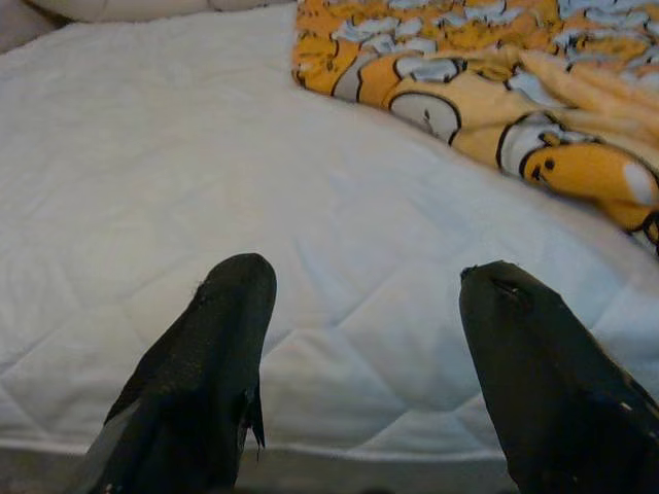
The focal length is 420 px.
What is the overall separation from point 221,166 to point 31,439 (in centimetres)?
32.8

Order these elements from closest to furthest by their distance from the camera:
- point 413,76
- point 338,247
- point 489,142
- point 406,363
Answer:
1. point 406,363
2. point 338,247
3. point 489,142
4. point 413,76

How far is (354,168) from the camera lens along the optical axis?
18.80 inches

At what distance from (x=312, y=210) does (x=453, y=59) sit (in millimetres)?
286

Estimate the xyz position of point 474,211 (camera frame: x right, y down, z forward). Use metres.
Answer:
(0.135, -0.036, 0.404)

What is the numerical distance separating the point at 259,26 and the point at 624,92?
79.3cm

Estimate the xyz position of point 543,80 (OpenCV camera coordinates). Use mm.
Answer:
(243, -195, 484)

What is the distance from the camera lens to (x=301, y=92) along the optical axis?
65.3 cm

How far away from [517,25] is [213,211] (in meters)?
0.692

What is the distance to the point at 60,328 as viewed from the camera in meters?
0.367

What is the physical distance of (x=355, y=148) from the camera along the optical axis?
0.509 metres

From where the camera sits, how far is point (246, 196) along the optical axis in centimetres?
45.8

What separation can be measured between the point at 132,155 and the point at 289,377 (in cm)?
38.4

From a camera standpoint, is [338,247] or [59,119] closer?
[338,247]

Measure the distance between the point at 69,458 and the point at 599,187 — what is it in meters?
0.516

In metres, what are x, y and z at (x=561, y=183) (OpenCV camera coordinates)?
(0.209, -0.060, 0.384)

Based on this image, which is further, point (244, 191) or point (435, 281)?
point (244, 191)

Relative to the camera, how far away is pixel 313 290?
359mm

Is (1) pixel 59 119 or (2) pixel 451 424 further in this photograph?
(1) pixel 59 119

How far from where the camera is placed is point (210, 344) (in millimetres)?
66

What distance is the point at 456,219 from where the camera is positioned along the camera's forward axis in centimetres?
39.9

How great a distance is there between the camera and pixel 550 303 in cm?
7.5

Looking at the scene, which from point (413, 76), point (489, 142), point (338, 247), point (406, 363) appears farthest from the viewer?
point (413, 76)
